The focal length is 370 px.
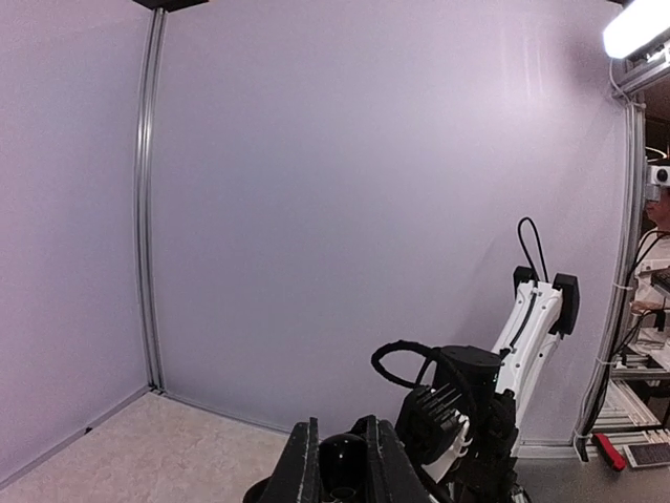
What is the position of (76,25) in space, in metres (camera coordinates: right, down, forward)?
(-0.510, -0.444, 0.508)

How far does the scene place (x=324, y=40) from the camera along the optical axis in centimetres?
63.8

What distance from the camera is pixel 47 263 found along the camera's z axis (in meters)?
0.549

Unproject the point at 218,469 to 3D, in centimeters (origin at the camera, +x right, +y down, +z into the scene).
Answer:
(-21.1, 39.5, 56.9)

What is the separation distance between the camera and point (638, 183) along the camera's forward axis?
0.506 meters

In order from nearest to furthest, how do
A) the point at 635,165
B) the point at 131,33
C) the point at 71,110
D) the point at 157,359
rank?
1. the point at 635,165
2. the point at 71,110
3. the point at 131,33
4. the point at 157,359

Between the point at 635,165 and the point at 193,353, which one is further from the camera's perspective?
the point at 193,353

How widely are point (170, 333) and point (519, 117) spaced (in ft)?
2.923

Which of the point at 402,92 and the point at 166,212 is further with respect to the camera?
the point at 166,212

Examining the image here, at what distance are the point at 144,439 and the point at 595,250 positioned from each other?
944 millimetres

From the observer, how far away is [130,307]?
2.588ft

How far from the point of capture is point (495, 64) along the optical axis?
22.27 inches

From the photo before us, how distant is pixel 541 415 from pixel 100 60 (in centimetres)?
117.5

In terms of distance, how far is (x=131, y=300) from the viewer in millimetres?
791

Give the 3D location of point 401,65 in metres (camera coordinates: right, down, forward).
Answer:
(0.120, -0.338, 0.611)

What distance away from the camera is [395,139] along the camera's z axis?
63.5 centimetres

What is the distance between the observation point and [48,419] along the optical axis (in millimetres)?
529

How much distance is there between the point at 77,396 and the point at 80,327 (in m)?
0.152

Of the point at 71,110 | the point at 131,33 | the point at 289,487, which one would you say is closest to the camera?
the point at 289,487

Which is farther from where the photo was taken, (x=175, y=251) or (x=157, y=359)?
(x=157, y=359)

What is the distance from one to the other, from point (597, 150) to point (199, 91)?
0.809 metres

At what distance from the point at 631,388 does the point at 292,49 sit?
4.147 feet

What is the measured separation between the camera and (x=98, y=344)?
0.683 metres
